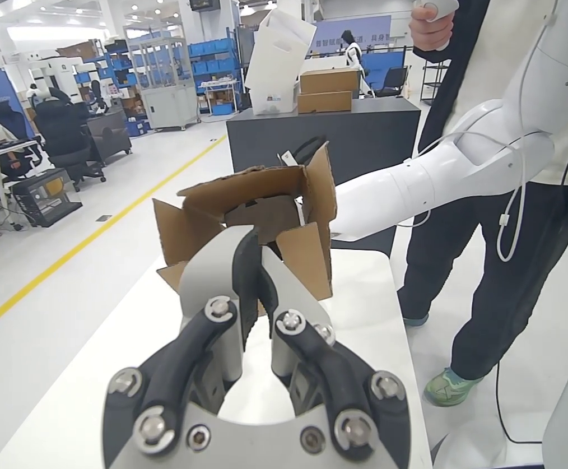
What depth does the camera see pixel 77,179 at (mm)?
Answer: It's 3163 millimetres away.
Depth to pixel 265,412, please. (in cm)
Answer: It's 37.0 centimetres away.
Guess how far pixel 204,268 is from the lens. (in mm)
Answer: Roughly 100 millimetres from the viewpoint.
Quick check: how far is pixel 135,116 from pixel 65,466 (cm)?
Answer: ~660.0 centimetres
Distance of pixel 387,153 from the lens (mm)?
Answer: Pixel 387,153 sits about 1070 millimetres away.
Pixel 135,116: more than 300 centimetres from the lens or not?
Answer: yes
